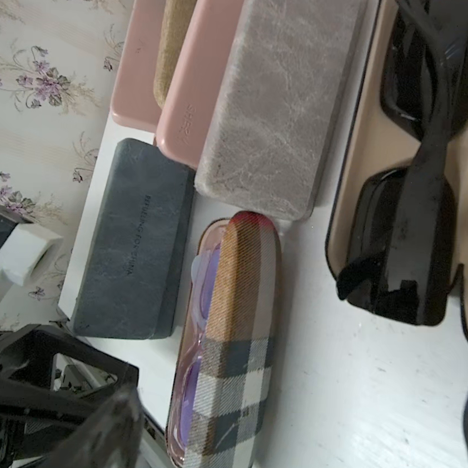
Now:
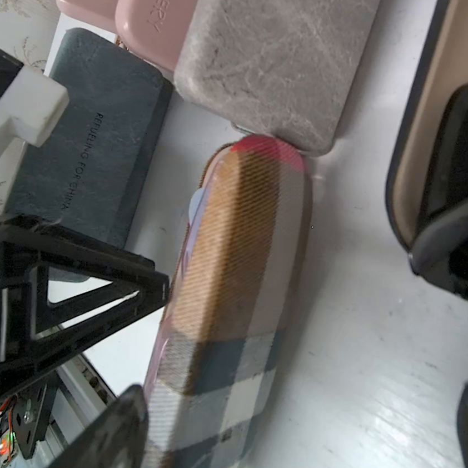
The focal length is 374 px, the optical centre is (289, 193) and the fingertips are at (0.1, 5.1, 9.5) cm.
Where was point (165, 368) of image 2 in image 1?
[204, 364]
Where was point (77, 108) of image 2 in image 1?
[130, 193]
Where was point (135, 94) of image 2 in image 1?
[171, 178]
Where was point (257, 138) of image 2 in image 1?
[245, 214]
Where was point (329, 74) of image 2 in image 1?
[298, 167]
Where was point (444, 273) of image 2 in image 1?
[358, 298]
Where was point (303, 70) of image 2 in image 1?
[279, 167]
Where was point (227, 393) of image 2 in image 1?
[243, 379]
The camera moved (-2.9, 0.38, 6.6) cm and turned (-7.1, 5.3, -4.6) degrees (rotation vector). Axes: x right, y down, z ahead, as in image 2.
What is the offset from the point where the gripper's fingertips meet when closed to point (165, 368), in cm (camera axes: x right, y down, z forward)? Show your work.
Same point in image 1: (204, 364)
Lens distortion: small, but non-square pixels can throw off triangulation
Estimated depth ≈ 13.4 cm
Right of the camera ≈ -4.4 cm
Down from the camera ≈ 5.9 cm
Offset = (right, down, depth) − fingertips = (-4.4, 5.9, 13.4) − (0.1, 5.1, 9.5) = (-4.5, 0.8, 3.9) cm
Between the fingers? no
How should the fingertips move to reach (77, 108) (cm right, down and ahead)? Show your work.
Same point in image 1: (130, 193)
Lens distortion: small, but non-square pixels can throw off triangulation
Estimated depth ≈ 26.4 cm
Right of the camera ≈ -15.0 cm
Down from the camera ≈ -5.6 cm
Offset = (right, down, depth) − fingertips = (-15.0, -5.6, 26.4) − (0.1, 5.1, 9.5) = (-15.1, -10.7, 16.9) cm
Between the fingers? no
